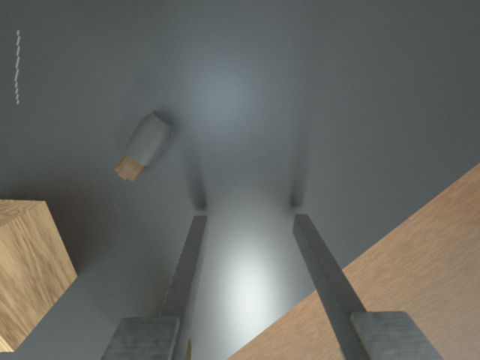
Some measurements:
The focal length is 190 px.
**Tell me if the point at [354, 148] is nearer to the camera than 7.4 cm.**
no

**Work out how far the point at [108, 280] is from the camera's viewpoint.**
16.4 cm

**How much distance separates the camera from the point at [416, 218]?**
113.9 cm

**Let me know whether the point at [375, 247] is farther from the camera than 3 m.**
no

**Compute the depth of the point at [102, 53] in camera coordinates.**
9.6 cm

